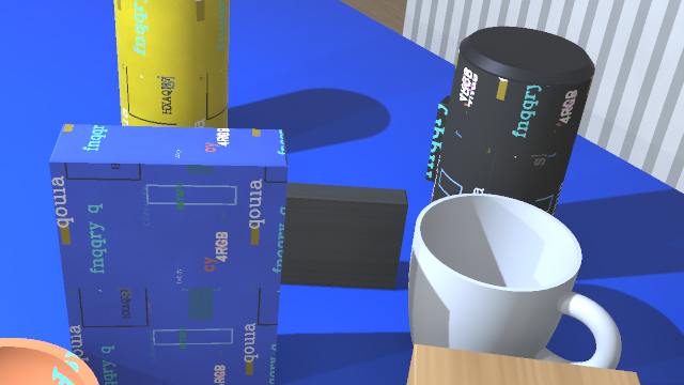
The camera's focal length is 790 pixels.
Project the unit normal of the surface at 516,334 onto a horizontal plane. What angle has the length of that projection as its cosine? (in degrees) 4
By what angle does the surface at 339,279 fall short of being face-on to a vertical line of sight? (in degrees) 90
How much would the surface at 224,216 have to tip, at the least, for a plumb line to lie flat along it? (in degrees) 0
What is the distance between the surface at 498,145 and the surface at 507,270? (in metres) 0.063
